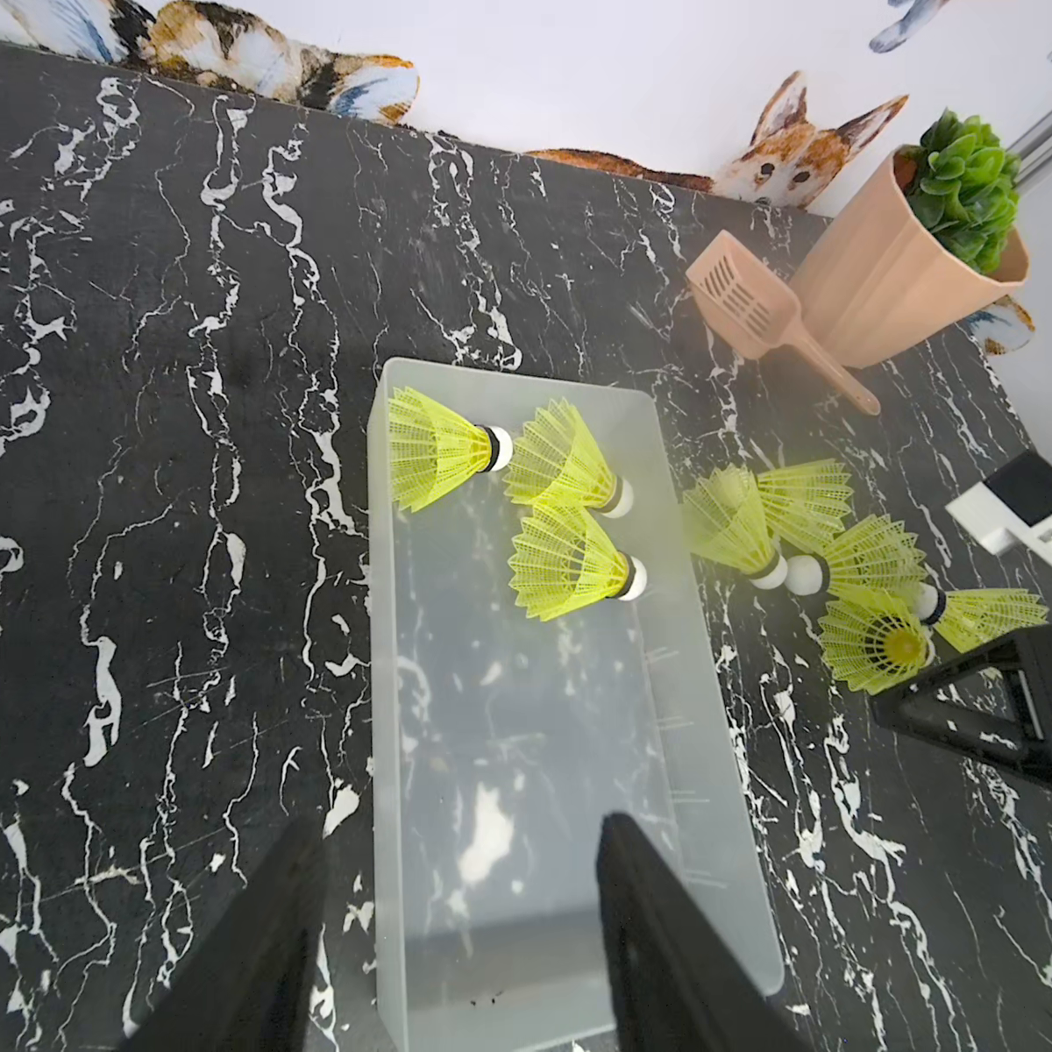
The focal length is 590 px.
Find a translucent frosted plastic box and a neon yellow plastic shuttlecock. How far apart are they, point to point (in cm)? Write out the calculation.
Translucent frosted plastic box: at (540, 725), depth ≈ 32.0 cm
Neon yellow plastic shuttlecock: at (569, 567), depth ≈ 31.4 cm
Gap in the image plane ≈ 8.2 cm
Depth gap = 32.0 − 31.4 = 0.6 cm
Total distance = √(gap in the image plane² + depth gap²) = √(8.2² + 0.6²) = 8.2 cm
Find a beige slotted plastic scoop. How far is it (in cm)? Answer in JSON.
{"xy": [739, 275], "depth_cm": 53.3}
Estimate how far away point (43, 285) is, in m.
0.329
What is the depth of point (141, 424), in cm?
31.7
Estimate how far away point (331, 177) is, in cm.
42.9
